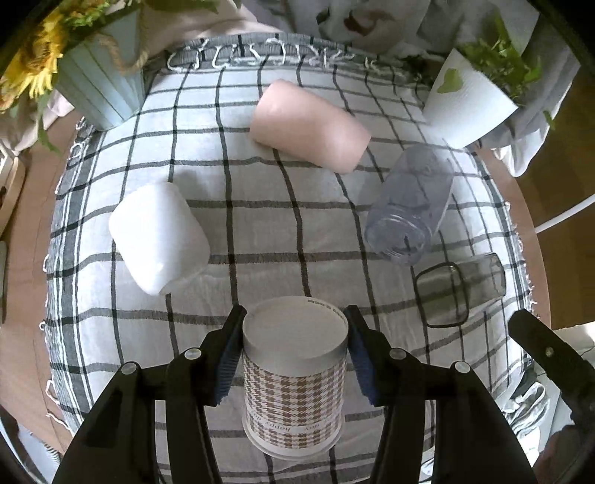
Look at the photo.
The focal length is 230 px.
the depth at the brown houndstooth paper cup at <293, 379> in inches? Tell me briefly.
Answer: Maybe 3.3 inches.
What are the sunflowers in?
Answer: A light blue planter
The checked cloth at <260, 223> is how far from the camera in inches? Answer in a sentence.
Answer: It's 7.9 inches away.
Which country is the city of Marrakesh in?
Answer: Morocco
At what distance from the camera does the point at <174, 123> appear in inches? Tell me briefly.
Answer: Approximately 8.8 inches.
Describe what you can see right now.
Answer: My black gripper is around a patterned cup with a pale lid, and several other cups lie on a checked cloth over a table, with potted plants at the far corners.
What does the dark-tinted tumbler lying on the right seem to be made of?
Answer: It seems to be made of glass or clear plastic.
